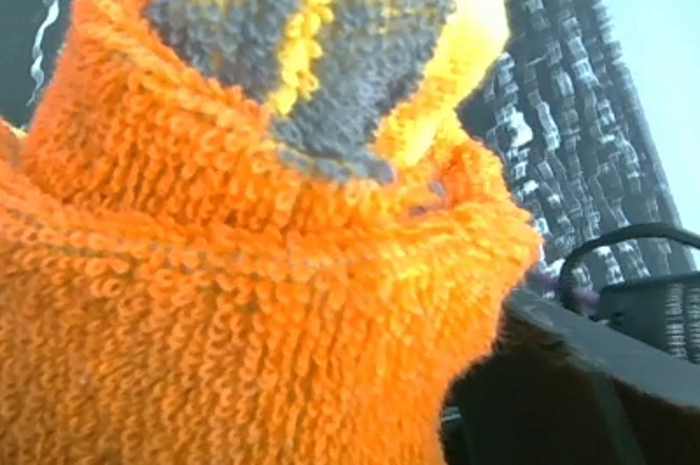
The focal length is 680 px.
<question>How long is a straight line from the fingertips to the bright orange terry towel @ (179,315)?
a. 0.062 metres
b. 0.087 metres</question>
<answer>b</answer>
